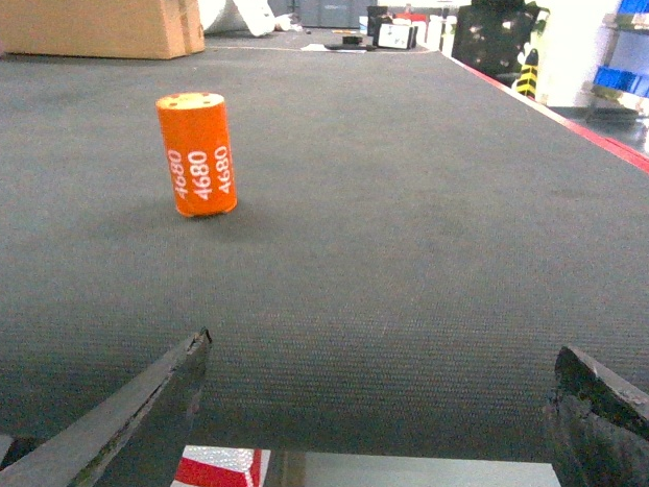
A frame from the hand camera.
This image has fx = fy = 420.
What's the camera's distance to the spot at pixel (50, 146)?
46.4 cm

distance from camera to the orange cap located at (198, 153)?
28.8 cm

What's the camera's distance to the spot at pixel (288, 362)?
21.0 cm

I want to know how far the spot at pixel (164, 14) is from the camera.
105.3 cm

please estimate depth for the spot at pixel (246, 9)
179.4 cm

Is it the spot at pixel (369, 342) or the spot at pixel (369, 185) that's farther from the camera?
the spot at pixel (369, 185)

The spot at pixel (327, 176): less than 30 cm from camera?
no

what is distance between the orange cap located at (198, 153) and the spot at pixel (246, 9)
178.7 cm

